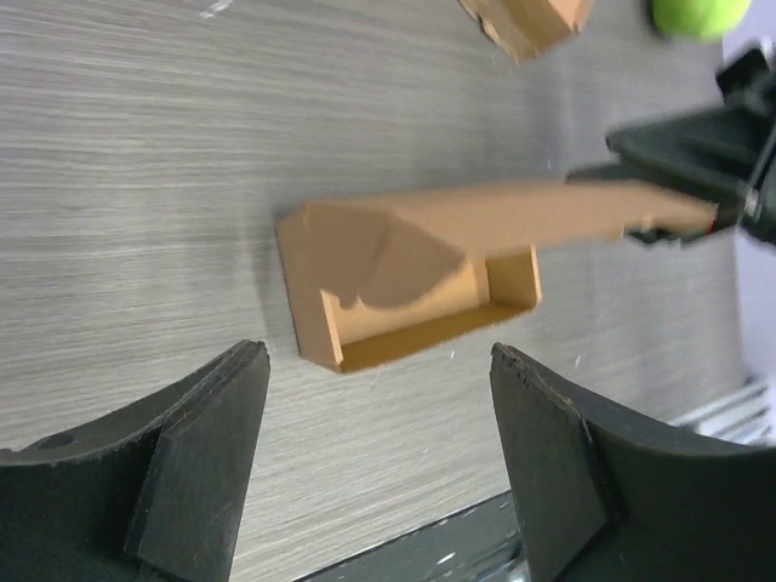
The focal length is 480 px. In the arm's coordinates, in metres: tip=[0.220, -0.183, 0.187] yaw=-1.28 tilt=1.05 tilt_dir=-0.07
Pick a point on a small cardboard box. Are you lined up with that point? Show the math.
Small cardboard box: at (394, 273)
Where the gripper would land if lowered straight down: (234, 339)
Error right in the picture ≈ 0.024 m
Error up in the picture ≈ 0.029 m
Picture right, in the arm's axes = (cos(yaw), sin(yaw)) = (cos(-1.28), sin(-1.28)) = (0.287, -0.958)
Picture up, in the arm's axes = (-sin(yaw), cos(yaw)) = (0.958, 0.287)
Move = error right * picture right + error up * picture up = 0.024 * (0.287, -0.958) + 0.029 * (0.958, 0.287) = (0.035, -0.015) m
Target = tip + move = (0.220, -0.183) + (0.035, -0.015) = (0.255, -0.198) m
Length of the move = sqrt(0.035^2 + (-0.015)^2) = 0.038 m
Lined up (within 0.02 m)? 0.038 >= 0.02, so no
